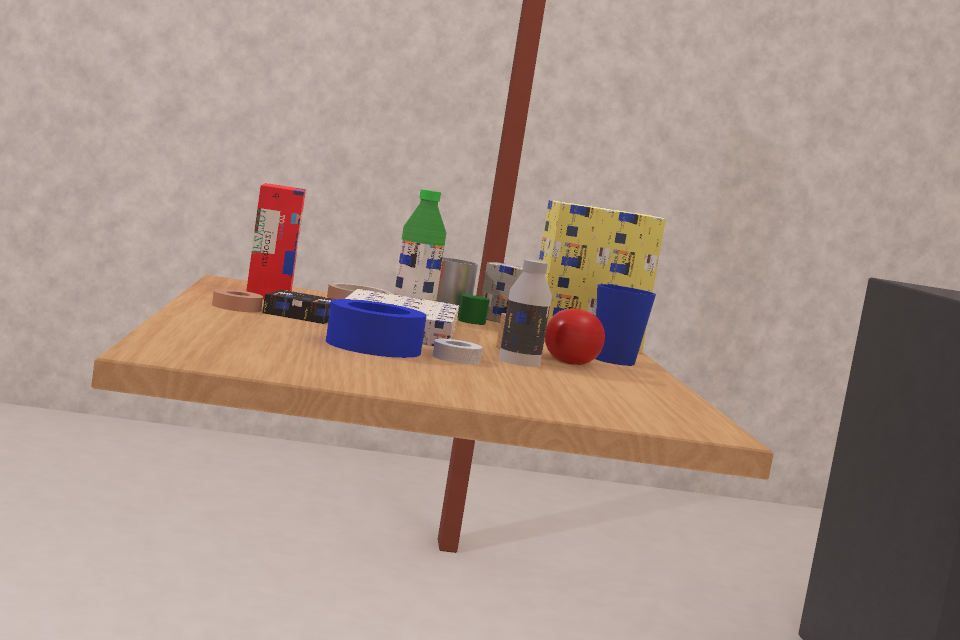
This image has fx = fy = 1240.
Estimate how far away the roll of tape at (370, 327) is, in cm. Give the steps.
Real size ≈ 11.3 cm
Edge pixels: (328, 321), (423, 335)
Size in the image = √((423 - 328)² + (335 - 321)²) = 96 px
Distance = focal length · real size / size in the image = 1240 · 11.3 / 96 = 146.0 cm
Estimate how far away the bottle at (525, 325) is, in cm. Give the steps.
Real size ≈ 12.8 cm
Edge pixels: (519, 364), (535, 261)
Size in the image = √((535 - 519)² + (364 - 261)²) = 104 px
Distance = focal length · real size / size in the image = 1240 · 12.8 / 104 = 152.6 cm
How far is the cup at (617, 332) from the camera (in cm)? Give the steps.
Real size ≈ 10.6 cm
Edge pixels: (611, 363), (627, 287)
Size in the image = √((627 - 611)² + (363 - 287)²) = 78 px
Distance = focal length · real size / size in the image = 1240 · 10.6 / 78 = 168.5 cm
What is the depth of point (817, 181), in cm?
442.1
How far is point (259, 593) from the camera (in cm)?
287.9
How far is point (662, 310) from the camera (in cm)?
443.0
